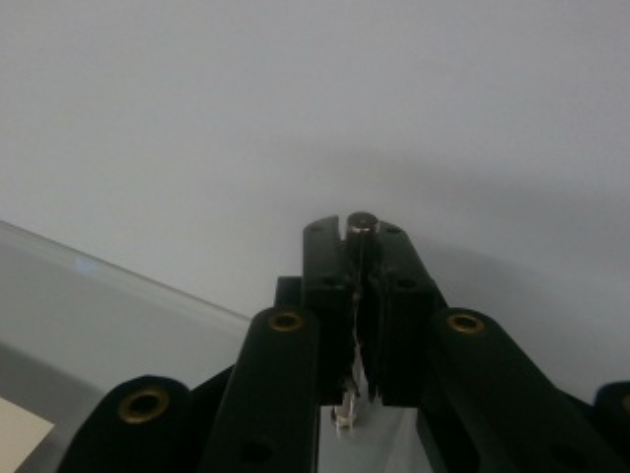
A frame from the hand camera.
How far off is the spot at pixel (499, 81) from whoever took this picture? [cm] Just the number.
17.0
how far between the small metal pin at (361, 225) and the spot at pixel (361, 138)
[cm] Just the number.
8.0
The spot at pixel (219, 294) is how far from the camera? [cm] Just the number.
15.6
